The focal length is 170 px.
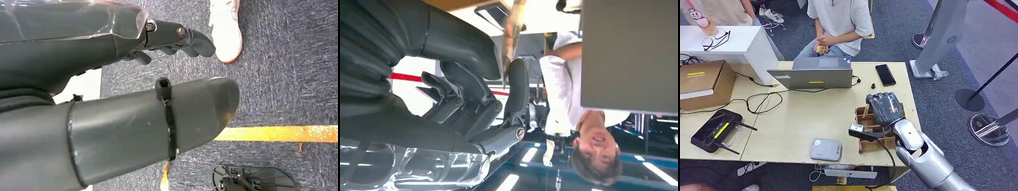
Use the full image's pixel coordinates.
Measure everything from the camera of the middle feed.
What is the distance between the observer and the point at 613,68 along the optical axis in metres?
0.255

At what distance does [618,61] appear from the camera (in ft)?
0.845

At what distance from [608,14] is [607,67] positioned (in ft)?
0.371

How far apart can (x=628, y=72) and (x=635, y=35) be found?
70 mm

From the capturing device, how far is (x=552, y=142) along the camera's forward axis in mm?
1988

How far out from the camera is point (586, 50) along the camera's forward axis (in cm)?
28.0

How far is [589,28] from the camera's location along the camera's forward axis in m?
0.297

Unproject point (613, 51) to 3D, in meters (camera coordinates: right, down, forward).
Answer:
(0.162, -0.071, 0.267)

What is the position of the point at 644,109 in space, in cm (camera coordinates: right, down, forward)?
(17.5, 1.7, 22.1)

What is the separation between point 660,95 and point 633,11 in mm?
157

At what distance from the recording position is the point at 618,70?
0.826ft

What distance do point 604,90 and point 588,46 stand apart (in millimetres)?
83

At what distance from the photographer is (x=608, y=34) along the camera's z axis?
0.282 meters

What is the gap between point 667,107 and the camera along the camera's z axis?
0.215 m

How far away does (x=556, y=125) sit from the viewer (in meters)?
1.996

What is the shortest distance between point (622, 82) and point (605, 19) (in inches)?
4.99

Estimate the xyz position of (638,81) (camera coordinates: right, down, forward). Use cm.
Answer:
(18.0, -2.1, 23.8)
